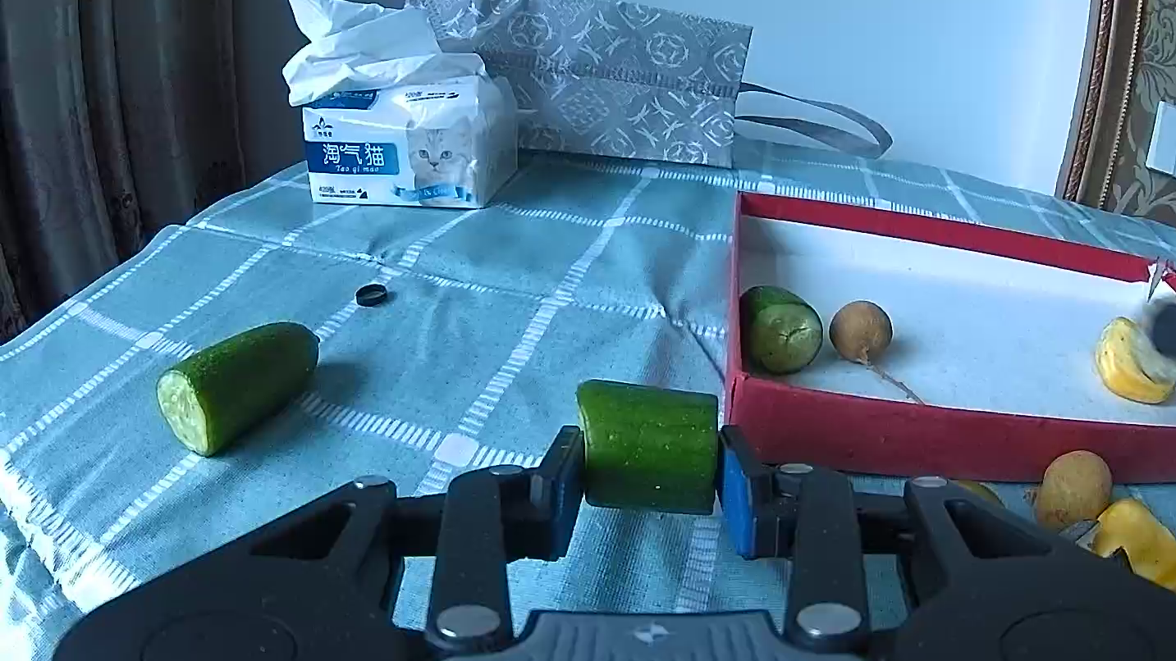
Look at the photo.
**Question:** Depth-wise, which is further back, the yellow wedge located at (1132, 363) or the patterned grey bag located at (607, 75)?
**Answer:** patterned grey bag

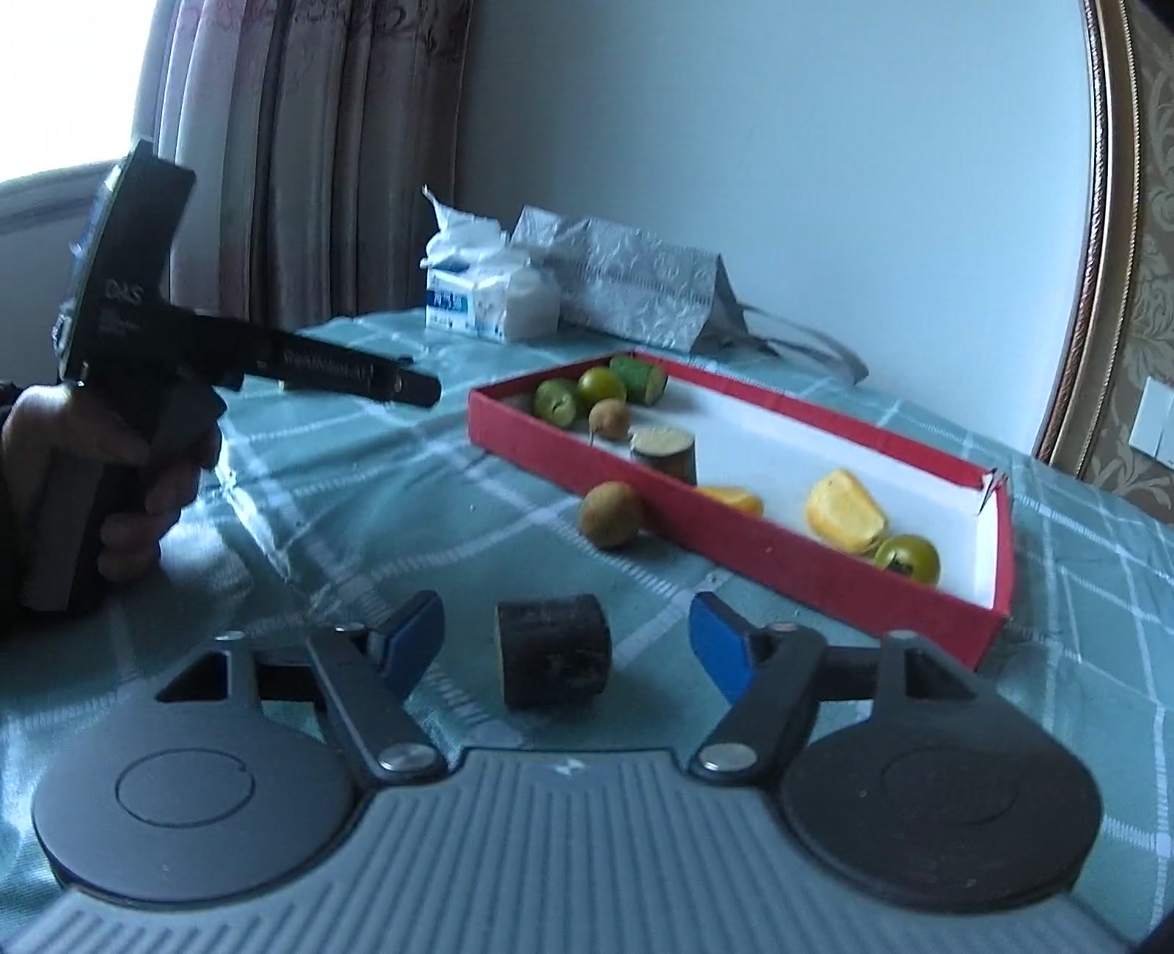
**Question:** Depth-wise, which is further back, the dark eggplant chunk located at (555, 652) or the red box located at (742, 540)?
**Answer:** red box

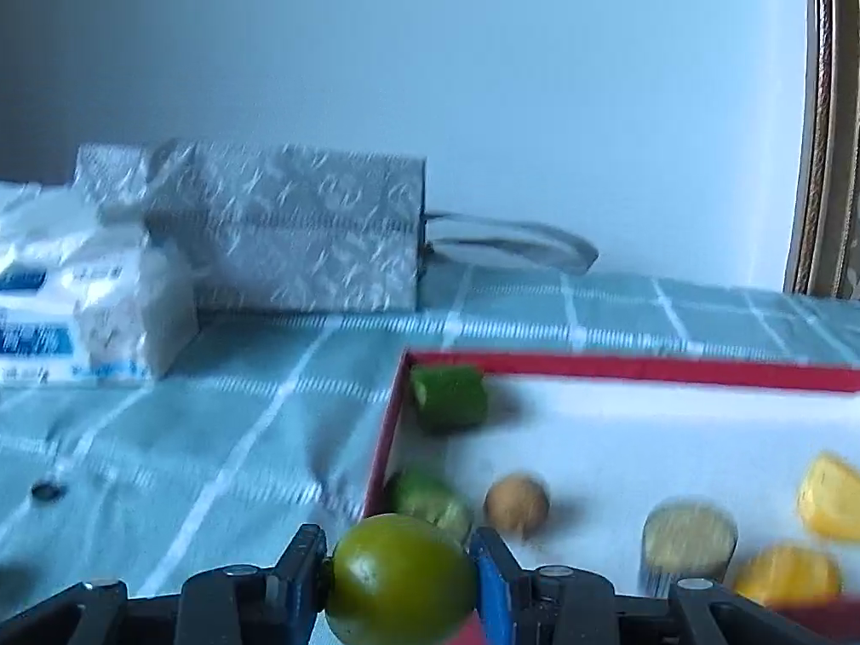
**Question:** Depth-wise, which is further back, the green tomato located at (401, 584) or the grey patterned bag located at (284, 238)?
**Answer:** grey patterned bag

